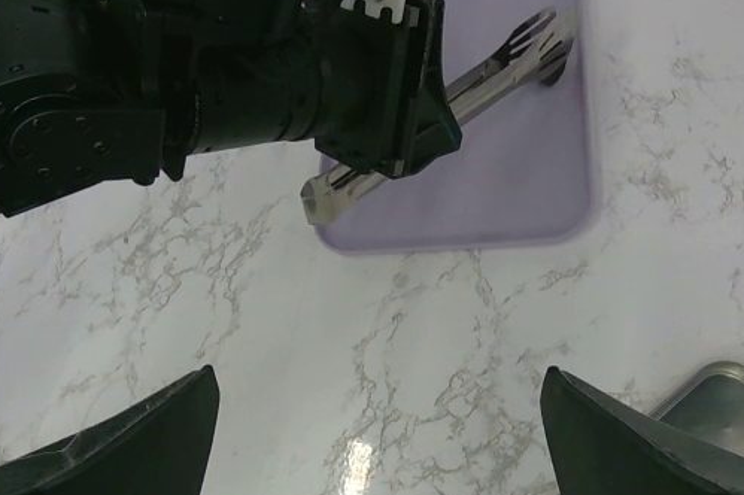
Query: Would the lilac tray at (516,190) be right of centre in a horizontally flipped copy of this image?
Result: no
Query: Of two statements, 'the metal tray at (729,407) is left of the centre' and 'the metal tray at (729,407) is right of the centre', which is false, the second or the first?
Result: the first
